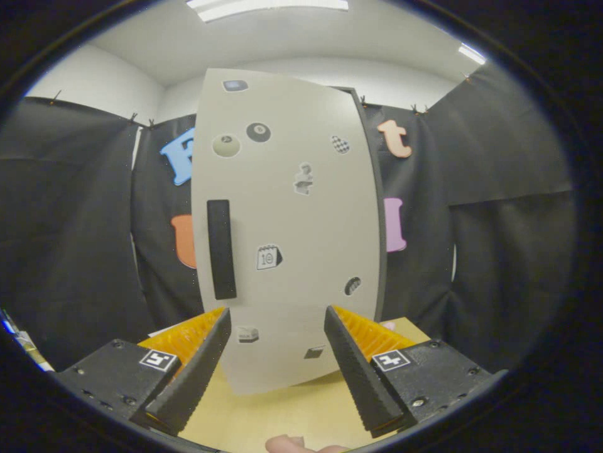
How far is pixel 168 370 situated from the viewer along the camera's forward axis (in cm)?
5.0

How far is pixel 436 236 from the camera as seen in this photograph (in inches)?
38.23

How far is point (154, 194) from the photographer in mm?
915

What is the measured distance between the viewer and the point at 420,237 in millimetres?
974

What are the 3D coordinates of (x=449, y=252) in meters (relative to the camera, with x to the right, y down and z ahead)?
(0.868, 0.156, 0.961)

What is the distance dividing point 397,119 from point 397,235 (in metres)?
0.814

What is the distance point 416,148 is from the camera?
1.002 m

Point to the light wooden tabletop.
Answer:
(267,415)

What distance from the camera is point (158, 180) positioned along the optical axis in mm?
925

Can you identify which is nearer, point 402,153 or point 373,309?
point 373,309

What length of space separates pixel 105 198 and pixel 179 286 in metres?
0.689

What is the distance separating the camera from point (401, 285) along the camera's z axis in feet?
3.178

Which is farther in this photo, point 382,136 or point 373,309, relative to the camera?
point 382,136

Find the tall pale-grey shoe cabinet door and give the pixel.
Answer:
(286, 226)

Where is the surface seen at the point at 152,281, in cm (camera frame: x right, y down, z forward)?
(-81.7, 35.0, 89.0)

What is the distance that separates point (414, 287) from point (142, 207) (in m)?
1.592

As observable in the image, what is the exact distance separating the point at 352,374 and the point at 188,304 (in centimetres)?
111.1

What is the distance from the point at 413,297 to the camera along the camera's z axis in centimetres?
96.6
